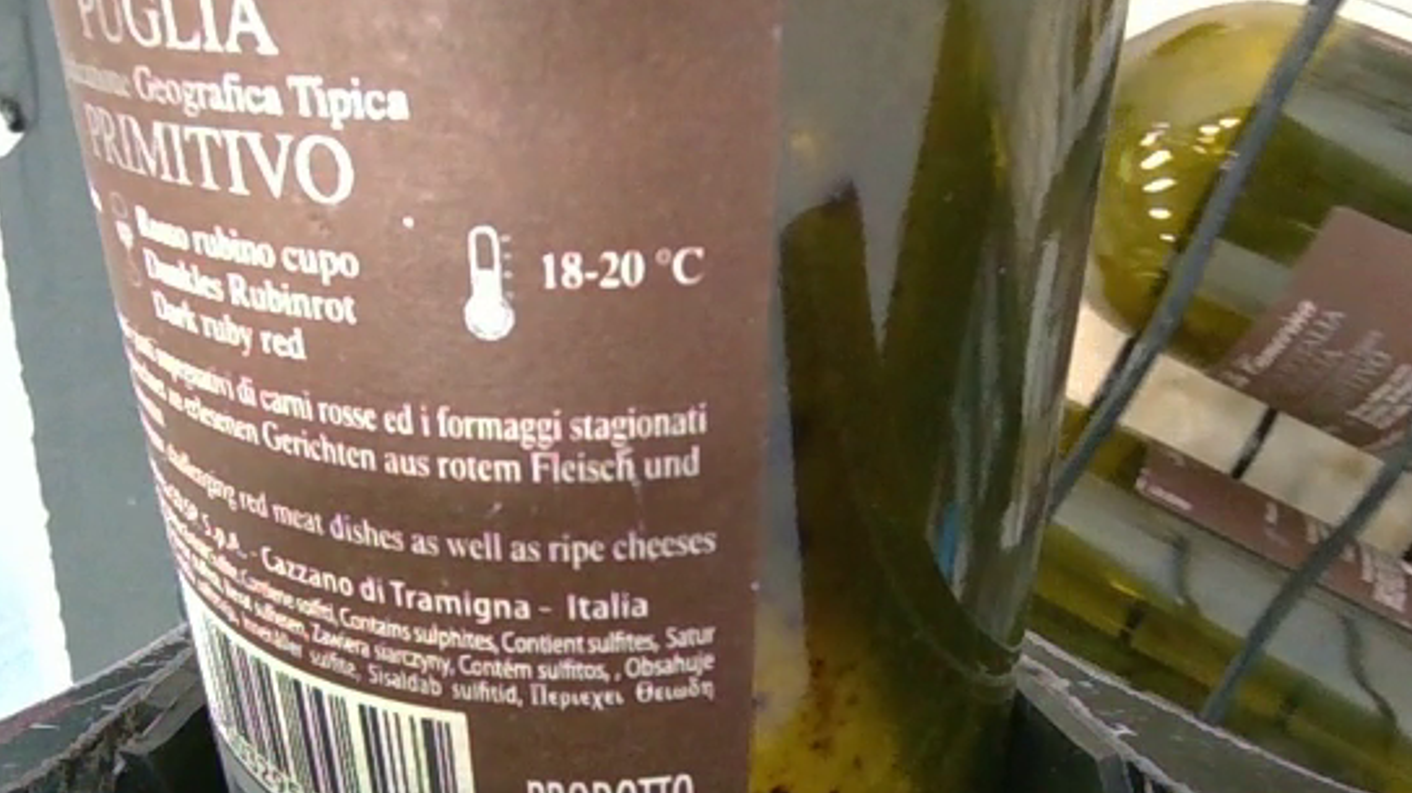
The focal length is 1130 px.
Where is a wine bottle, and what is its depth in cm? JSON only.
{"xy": [547, 92], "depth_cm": 5.1}
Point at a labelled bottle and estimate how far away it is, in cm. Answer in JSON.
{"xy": [1397, 682], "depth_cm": 21.3}
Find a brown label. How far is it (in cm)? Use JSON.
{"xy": [1181, 482], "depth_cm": 22.9}
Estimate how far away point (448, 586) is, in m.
0.064
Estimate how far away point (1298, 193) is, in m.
0.208
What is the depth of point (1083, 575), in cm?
22.8
